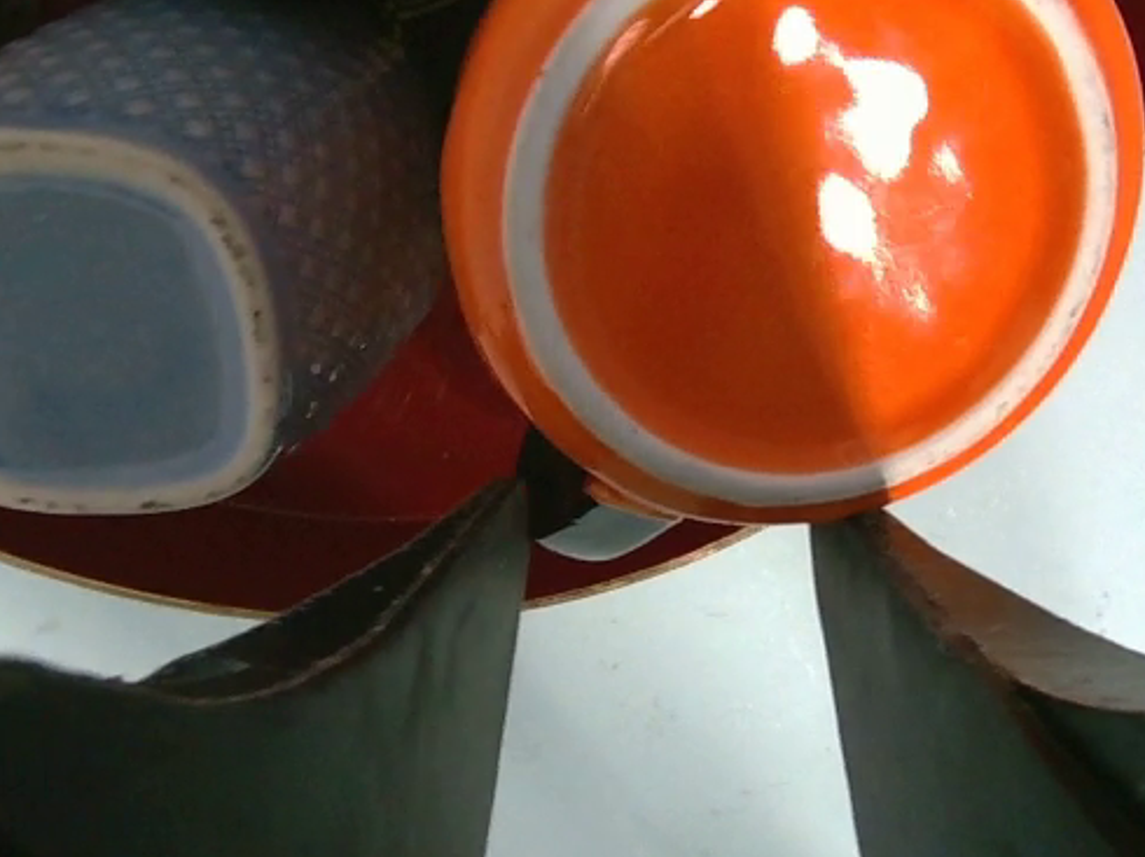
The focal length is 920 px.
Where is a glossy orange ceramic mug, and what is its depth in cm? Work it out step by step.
Position in the image: (793, 159)
Opposite edges: (445, 177), (1139, 177)
Span in pixels = 1139 − 445 = 694 px
Actual span ≈ 8.1 cm
Distance = focal length × actual span ÷ span in pixels = 920 × 8.1 ÷ 694 = 10.7 cm
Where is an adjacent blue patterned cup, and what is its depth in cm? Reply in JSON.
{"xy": [181, 241], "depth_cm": 8.9}
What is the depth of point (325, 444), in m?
0.195
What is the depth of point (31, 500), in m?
0.099
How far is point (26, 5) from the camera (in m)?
0.151
